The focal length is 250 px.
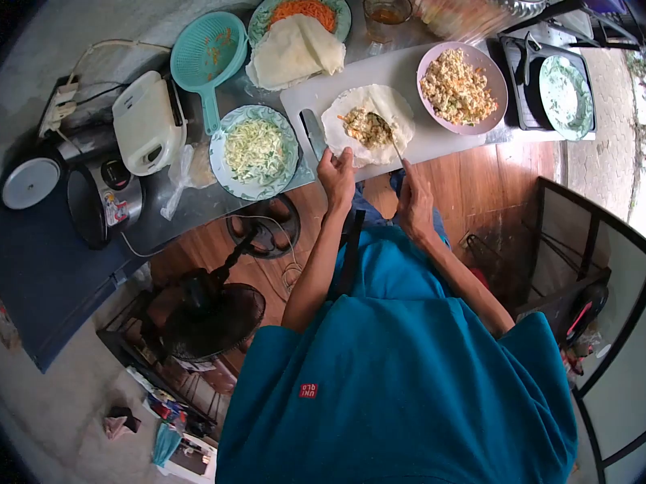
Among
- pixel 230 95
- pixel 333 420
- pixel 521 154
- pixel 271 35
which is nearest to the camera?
pixel 333 420

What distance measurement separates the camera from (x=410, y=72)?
0.396 m

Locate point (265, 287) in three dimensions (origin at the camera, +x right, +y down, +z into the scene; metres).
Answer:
(-0.414, 0.323, 1.733)

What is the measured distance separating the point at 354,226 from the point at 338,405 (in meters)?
0.409

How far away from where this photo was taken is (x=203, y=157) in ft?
1.624

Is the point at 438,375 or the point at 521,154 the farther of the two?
the point at 521,154

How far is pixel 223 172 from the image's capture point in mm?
538

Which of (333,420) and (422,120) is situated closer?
(333,420)

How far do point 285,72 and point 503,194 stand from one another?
1.365 meters

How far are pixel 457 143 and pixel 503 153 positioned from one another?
0.971 meters

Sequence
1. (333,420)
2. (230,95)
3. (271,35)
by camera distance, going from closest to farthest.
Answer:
(333,420)
(271,35)
(230,95)

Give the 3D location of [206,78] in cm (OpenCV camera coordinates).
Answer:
(-27.0, -36.9, 42.3)

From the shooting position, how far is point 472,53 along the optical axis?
314mm

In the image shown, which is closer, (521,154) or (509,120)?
(509,120)

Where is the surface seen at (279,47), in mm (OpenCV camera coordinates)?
(-94, -390, 377)

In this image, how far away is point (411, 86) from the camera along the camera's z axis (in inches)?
16.15

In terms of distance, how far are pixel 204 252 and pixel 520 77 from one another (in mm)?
1950

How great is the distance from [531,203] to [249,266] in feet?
6.486

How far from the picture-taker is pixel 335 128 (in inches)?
18.35

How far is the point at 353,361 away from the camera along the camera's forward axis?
257 mm

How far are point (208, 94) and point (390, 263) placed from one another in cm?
49.2

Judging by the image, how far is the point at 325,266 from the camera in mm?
427

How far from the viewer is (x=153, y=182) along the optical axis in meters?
0.583
